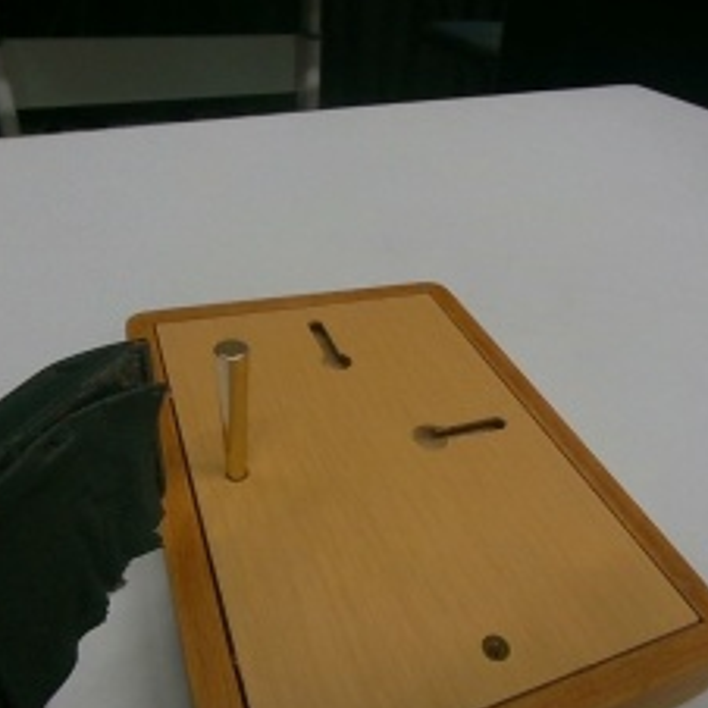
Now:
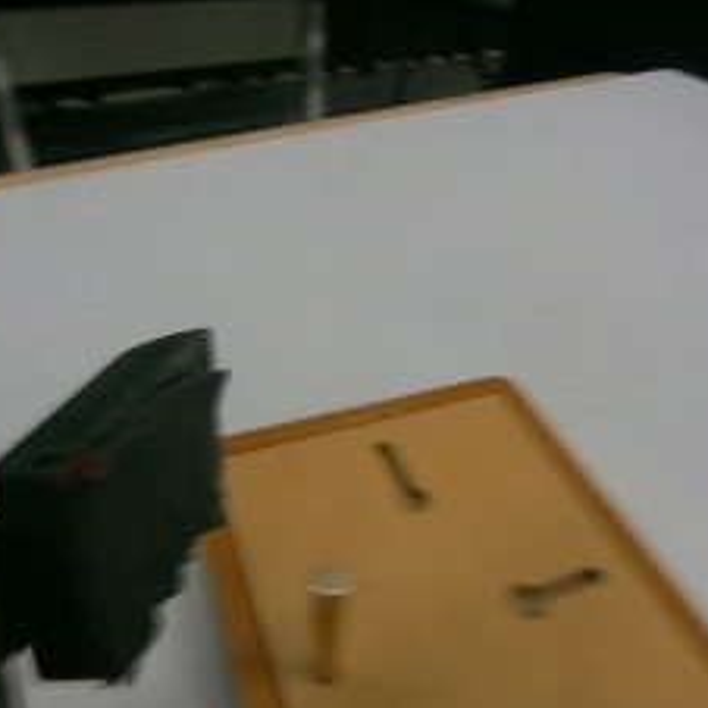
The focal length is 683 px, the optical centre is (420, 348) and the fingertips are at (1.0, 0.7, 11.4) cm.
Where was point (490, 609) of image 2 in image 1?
[397, 440]
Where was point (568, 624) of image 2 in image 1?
[469, 455]
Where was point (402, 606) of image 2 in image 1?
[315, 432]
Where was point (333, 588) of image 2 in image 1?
[233, 355]
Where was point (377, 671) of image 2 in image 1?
[285, 476]
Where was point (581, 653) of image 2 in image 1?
[479, 475]
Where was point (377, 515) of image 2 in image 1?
[302, 370]
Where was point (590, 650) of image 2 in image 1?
[488, 473]
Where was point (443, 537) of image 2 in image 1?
[361, 388]
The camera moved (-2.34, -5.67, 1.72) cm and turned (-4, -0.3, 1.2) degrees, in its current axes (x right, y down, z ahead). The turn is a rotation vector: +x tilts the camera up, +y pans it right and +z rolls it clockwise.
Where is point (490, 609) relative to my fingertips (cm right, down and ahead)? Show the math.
In image 1: (397, 440)
Lens distortion: small
Without the rotation = (397, 440) rotated by (4, 0.3, -1.2) degrees = (402, 392)
Parallax in y = 392 - 609 = -217 px
Pixels from centre = 392 - 348 = 44 px
Depth = (focal length · move down - pixels from centre · move ahead) / parallax = (683 · (-5.67) - 44 · 1.72) / (-217) = (-3872.61 - 75.68) / (-217) = -3948.29 / (-217) = 18.2 cm
Right of the camera = (x - centre x) · depth / focal length = (490 - 420) · 18.2 / 683 = 1.9 cm
Down from the camera = (y - centre y) · depth / focal length = (609 - 348) · 18.2 / 683 = 7.0 cm
Offset = (right, down, depth) - fingertips = (1.9, 7.0, 18.2) - (1.0, 0.7, 11.4) = (0.9, 6.3, 6.8) cm
If I closed now, would that point be between the fingertips? no
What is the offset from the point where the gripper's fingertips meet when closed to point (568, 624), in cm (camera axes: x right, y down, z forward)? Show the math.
In image 1: (469, 455)
Lens distortion: small
Without the rotation = (469, 455) rotated by (4, 0.3, -1.2) degrees = (474, 406)
Parallax in y = 406 - 624 = -218 px
Pixels from centre = 406 - 348 = 58 px
Depth = (focal length · move down - pixels from centre · move ahead) / parallax = (683 · (-5.67) - 58 · 1.72) / (-218) = (-3872.61 - 99.76) / (-218) = -3972.37 / (-218) = 18.2 cm
Right of the camera = (x - centre x) · depth / focal length = (568 - 420) · 18.2 / 683 = 3.9 cm
Down from the camera = (y - centre y) · depth / focal length = (624 - 348) · 18.2 / 683 = 7.4 cm
Offset = (right, down, depth) - fingertips = (3.9, 7.4, 18.2) - (1.0, 0.7, 11.4) = (2.9, 6.7, 6.8) cm
If I closed now, would that point be between the fingertips? no
